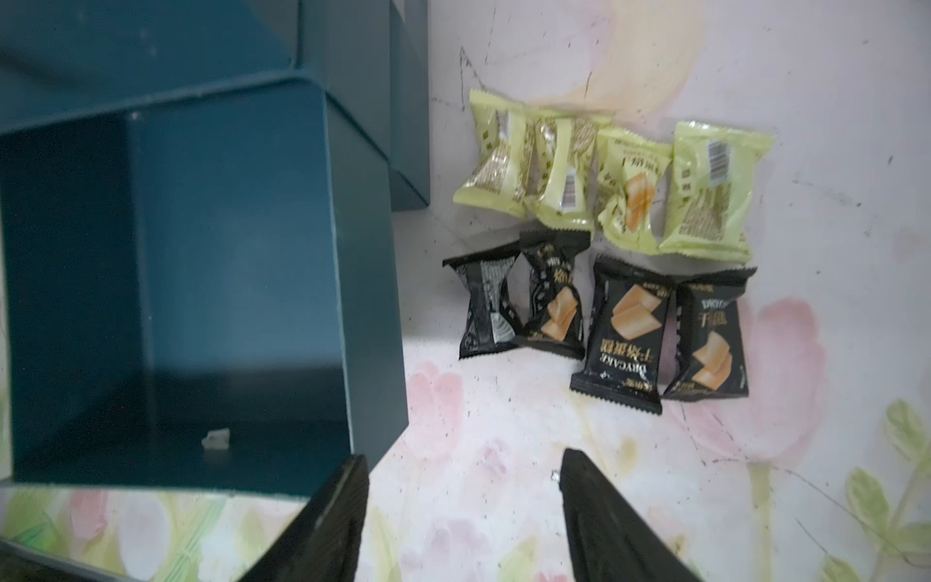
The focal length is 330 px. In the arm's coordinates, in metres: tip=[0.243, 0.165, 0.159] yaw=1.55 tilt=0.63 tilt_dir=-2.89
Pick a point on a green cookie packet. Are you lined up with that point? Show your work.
Green cookie packet: pixel (715, 154)
Spot straight below the gripper: (501, 392)
Error right in the image ≈ 0.136 m
Error up in the image ≈ 0.143 m
Image right, in the arm's axes = (cos(yaw), sin(yaw)) = (cos(1.55), sin(1.55)) = (0.021, 1.000)
Image up, in the arm's axes = (-sin(yaw), cos(yaw)) = (-1.000, 0.021)
Move = error right × image right + error up × image up = 0.136 × (0.021, 1.000) + 0.143 × (-1.000, 0.021) = (-0.140, 0.139) m
New position = tip + move = (0.243, 0.165) + (-0.140, 0.139) = (0.103, 0.304) m
Distance to move = √((-0.140)² + 0.139²) = 0.197 m
Lined up (within 0.02 m)? 0.197 ≥ 0.02, so no
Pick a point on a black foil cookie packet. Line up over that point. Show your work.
Black foil cookie packet: pixel (492, 322)
Spot straight below the gripper: (501, 392)
Error right in the image ≈ -0.003 m
Error up in the image ≈ 0.046 m
Image right, in the arm's axes = (cos(yaw), sin(yaw)) = (cos(1.55), sin(1.55)) = (0.021, 1.000)
Image up, in the arm's axes = (-sin(yaw), cos(yaw)) = (-1.000, 0.021)
Move = error right × image right + error up × image up = -0.003 × (0.021, 1.000) + 0.046 × (-1.000, 0.021) = (-0.046, -0.002) m
New position = tip + move = (0.243, 0.165) + (-0.046, -0.002) = (0.197, 0.163) m
Distance to move = √((-0.046)² + (-0.002)²) = 0.046 m
Already lined up (within 0.02 m)? 0.046 ≥ 0.02, so no
